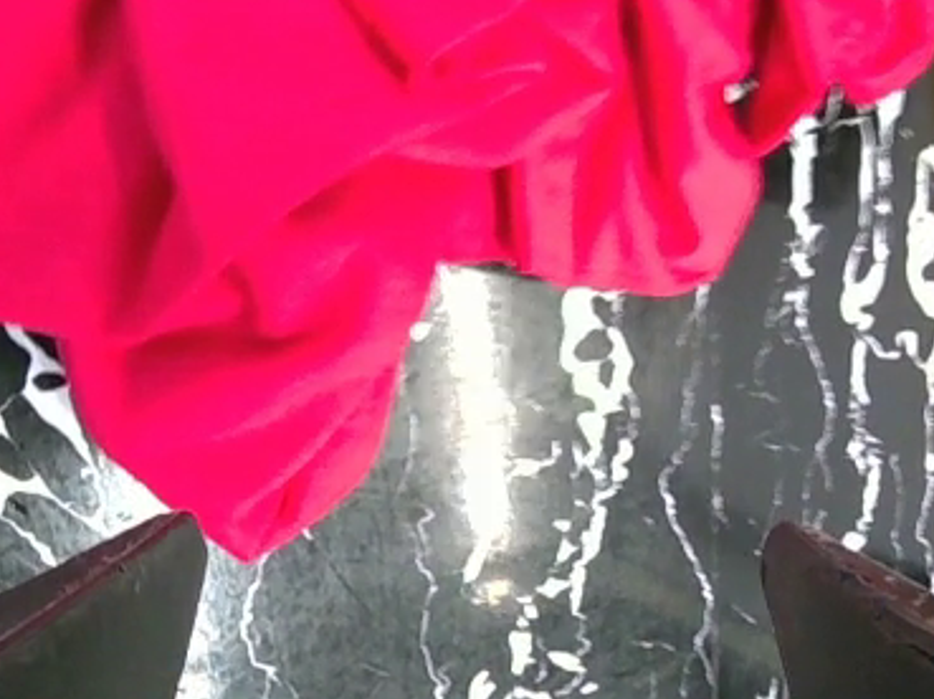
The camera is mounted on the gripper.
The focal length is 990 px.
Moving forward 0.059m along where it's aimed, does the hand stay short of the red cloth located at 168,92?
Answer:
Yes
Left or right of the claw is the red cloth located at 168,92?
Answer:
The red cloth located at 168,92? left.
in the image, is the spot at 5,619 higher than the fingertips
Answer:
No.
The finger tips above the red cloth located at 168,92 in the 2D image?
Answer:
No.
